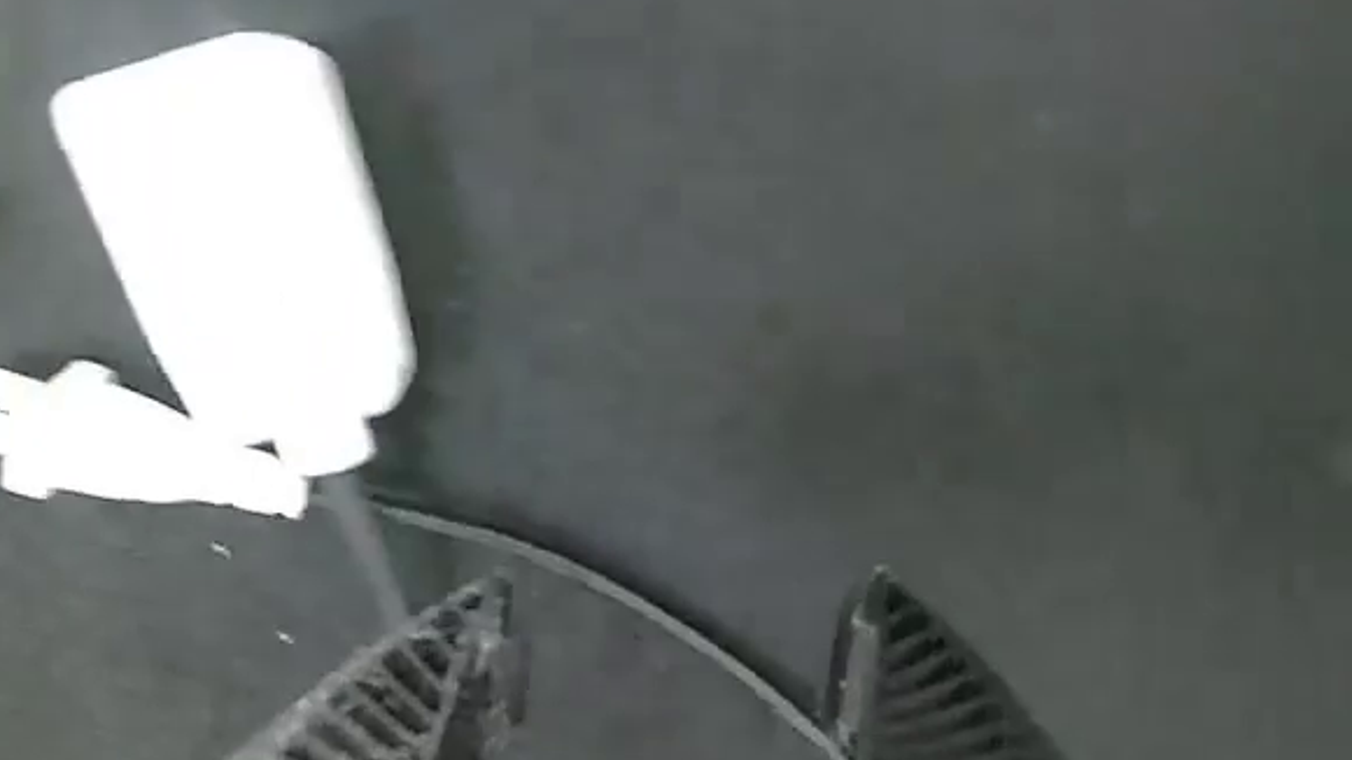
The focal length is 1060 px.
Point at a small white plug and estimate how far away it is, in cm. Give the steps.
Location: (75, 432)
Opposite edges: (104, 498), (113, 375)
Apparent size = sqrt((113 - 104)^2 + (498 - 375)^2) = 123 px
Real size: about 1.8 cm
Distance from the camera = focal length * real size / apparent size = 1060 * 1.8 / 123 = 15.5 cm
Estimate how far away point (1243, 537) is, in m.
0.173
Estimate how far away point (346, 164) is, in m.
0.134
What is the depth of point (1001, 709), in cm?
10.1
